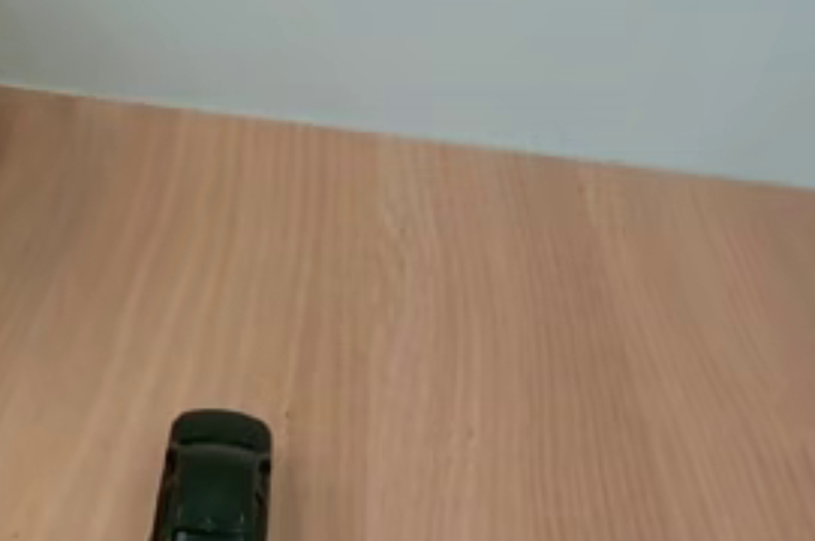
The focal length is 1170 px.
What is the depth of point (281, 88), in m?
0.481
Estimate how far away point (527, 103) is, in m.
0.473
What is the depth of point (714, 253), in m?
0.430
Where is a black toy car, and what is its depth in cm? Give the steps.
Position in the image: (215, 512)
Endpoints: (153, 512), (264, 519)
Size in pixels = √((264 - 153)² + (519 - 512)²) = 111 px
Actual size ≈ 2.7 cm
Depth = focal length · actual size / size in pixels = 1170 · 2.7 / 111 = 28.5 cm
